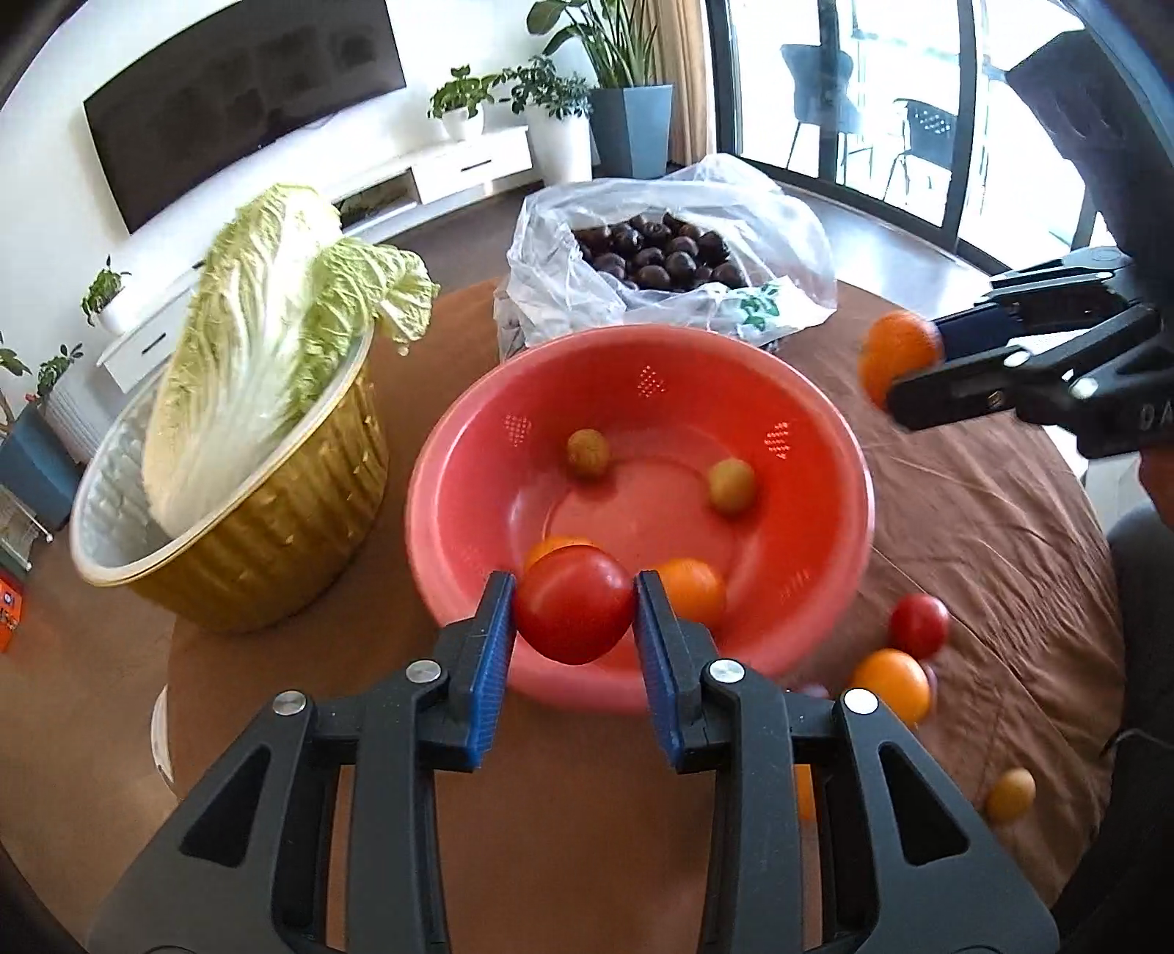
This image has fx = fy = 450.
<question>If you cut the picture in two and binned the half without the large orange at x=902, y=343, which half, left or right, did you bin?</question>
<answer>left</answer>
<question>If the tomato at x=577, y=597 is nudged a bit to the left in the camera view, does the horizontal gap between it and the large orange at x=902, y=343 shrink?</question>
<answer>no</answer>
